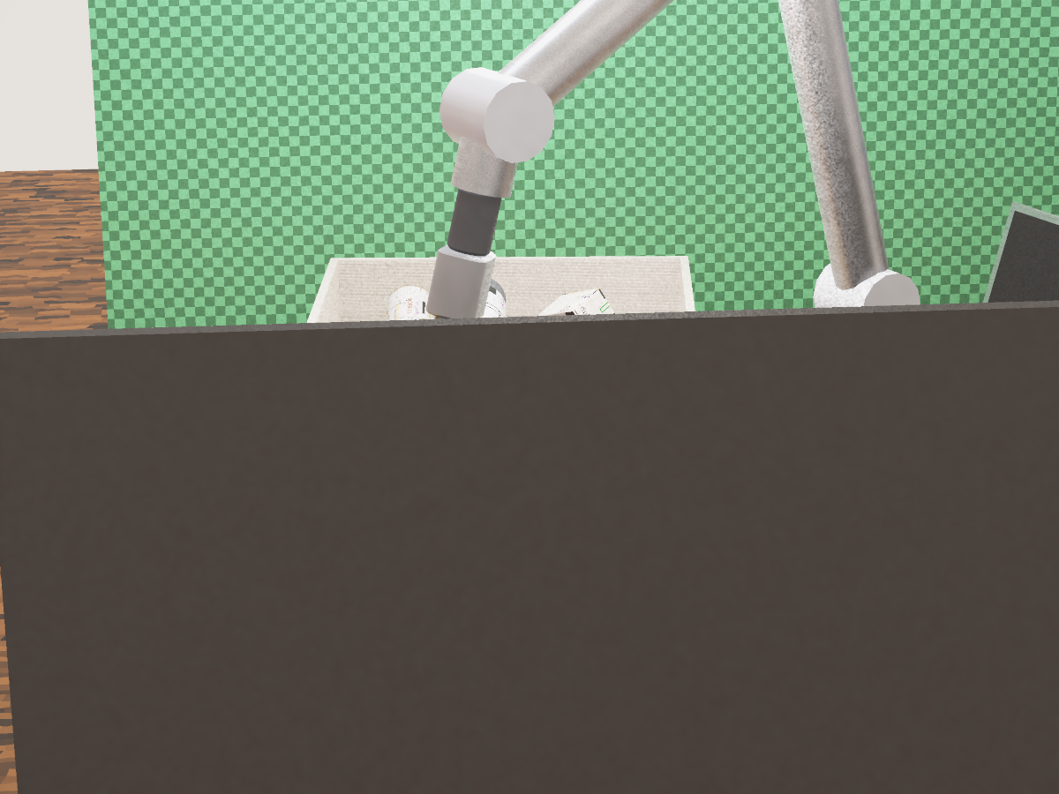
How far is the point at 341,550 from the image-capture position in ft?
7.495

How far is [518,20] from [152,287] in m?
0.555

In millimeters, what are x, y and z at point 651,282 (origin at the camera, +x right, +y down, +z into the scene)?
(137, -128, 2978)

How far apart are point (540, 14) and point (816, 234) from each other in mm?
442

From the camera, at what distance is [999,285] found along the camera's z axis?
3057mm

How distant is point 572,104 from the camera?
3.238m

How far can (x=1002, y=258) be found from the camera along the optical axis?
3.059m

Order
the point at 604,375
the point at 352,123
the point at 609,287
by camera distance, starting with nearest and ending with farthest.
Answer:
the point at 604,375, the point at 609,287, the point at 352,123

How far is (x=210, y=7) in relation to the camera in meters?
3.173

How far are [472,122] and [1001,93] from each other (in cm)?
110.3

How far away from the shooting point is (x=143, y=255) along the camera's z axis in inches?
128.33

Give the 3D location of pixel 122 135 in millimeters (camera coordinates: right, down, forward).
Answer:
(-491, -316, 3213)

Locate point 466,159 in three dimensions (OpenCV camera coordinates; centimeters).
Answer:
(-5.7, -21.4, 239.7)

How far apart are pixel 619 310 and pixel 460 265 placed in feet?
1.975

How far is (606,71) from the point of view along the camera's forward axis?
3.229 metres

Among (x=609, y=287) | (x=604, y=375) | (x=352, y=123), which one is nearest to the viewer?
(x=604, y=375)

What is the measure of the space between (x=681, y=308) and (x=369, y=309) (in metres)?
0.354

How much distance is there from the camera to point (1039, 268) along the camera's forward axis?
9.853 feet

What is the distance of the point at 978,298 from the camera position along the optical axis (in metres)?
3.348

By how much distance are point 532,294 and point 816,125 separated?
1.623 feet

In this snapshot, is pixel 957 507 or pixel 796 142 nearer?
pixel 957 507

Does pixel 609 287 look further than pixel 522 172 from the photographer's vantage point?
No

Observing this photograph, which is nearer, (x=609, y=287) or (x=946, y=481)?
(x=946, y=481)
